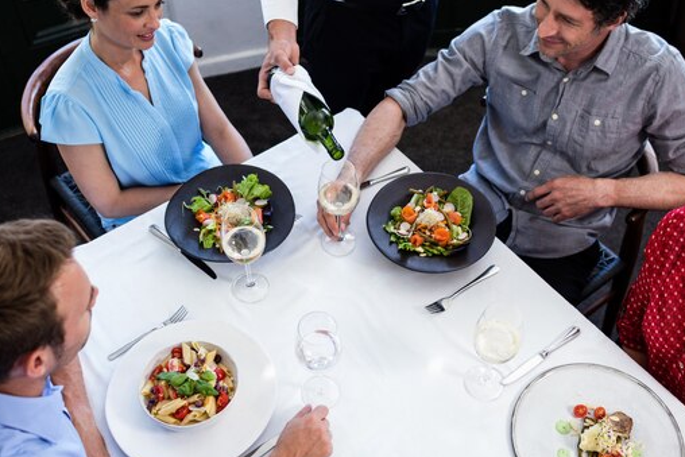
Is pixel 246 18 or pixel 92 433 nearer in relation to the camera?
pixel 92 433

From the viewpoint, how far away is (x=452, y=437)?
138 centimetres

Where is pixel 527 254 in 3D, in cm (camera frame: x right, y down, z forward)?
(58, 8, 217)

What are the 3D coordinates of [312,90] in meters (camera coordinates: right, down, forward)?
(-0.08, -0.34, 1.73)

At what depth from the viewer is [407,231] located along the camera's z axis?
1.70 meters

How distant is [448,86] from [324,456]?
1.21m

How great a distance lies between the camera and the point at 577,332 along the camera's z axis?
153 cm

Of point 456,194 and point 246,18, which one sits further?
point 246,18

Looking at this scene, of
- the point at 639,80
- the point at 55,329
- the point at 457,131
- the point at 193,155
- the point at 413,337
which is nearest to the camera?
the point at 55,329

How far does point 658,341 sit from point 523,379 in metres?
0.40

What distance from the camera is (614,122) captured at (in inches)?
75.9

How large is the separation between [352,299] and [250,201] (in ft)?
1.25

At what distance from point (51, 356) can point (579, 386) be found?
1.02 meters

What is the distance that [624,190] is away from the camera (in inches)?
75.8

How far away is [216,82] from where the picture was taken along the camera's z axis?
12.6 ft

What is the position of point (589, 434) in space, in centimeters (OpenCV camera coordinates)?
(48, 40, 135)

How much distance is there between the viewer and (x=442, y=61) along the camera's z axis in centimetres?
209

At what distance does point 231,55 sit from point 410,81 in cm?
199

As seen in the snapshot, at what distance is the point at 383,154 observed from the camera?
6.39 ft

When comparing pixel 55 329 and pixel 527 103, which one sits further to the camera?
pixel 527 103

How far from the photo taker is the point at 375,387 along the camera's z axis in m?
1.45

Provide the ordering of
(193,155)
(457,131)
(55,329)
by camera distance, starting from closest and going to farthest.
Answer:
(55,329), (193,155), (457,131)

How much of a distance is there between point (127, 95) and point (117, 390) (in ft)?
3.00
